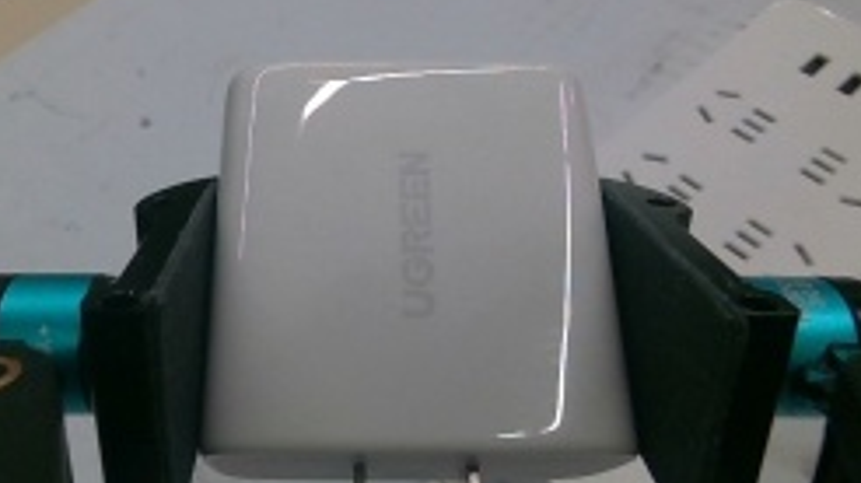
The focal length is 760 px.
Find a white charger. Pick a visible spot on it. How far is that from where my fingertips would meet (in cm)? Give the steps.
Where the fingertips would meet: pixel (401, 281), depth ≈ 11.4 cm
White charger: pixel (421, 355), depth ≈ 8.9 cm
Forward = object depth − fingertip depth = 8.9 − 11.4 = -2.5 cm
Right of the fingertips ≈ 0.0 cm
Down from the fingertips ≈ 0.7 cm
Total distance = √(forward² + right² + down²) = √((-2.5)² + 0.0² + 0.7²) = 2.6 cm
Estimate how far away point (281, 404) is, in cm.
8.9
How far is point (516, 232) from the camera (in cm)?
9.4
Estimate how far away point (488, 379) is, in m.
0.087
